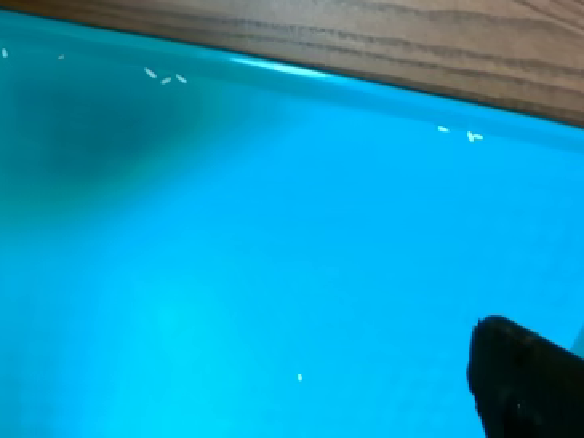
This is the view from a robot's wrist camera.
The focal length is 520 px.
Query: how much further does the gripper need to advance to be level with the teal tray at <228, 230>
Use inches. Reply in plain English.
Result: The teal tray at <228, 230> lies ahead of the gripper tips, along the gripper axis, by 6 inches.
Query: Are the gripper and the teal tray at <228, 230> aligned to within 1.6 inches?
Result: no
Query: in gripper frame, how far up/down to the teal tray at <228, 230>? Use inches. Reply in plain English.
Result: In the gripper frame, the vertical correction needed to align with the teal tray at <228, 230> is 3 inches down.
